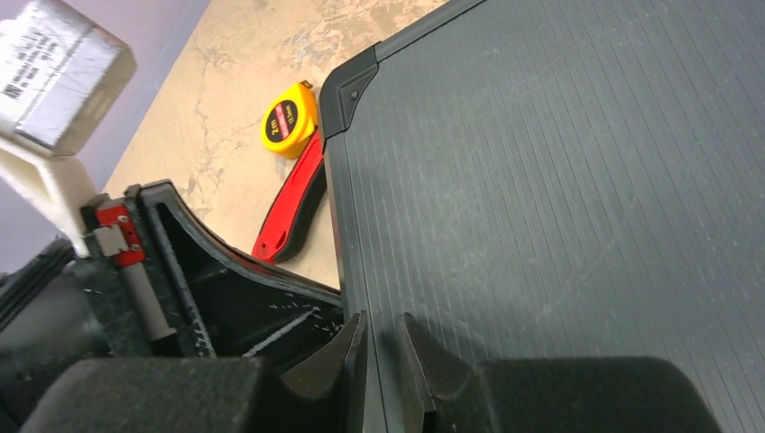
To be in line with the yellow tape measure, the fingertips should slide 8 centimetres left.
The Euclidean distance from the gripper fingertips to the red utility knife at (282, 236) is 19 centimetres.
The yellow tape measure lies ahead of the gripper tips, along the gripper axis, by 23 centimetres.
